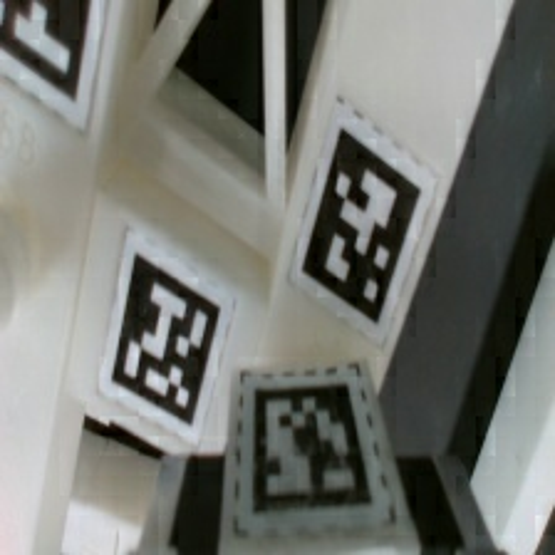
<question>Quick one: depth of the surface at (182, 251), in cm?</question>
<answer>The distance from the camera to the surface at (182, 251) is 9.3 cm.</answer>
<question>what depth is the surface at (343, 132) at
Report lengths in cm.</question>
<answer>From the viewpoint of this photo, the surface at (343, 132) is 8.8 cm away.</answer>
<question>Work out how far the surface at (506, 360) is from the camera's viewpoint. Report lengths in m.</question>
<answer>In camera coordinates, the surface at (506, 360) has a depth of 0.217 m.</answer>
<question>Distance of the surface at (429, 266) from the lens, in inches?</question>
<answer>Seen from the camera, the surface at (429, 266) lies at a depth of 8.0 in.</answer>
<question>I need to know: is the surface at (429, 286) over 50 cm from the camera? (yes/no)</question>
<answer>no</answer>
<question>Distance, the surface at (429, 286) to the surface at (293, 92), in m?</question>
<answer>distance from the surface at (429, 286) to the surface at (293, 92) is roughly 0.092 m</answer>
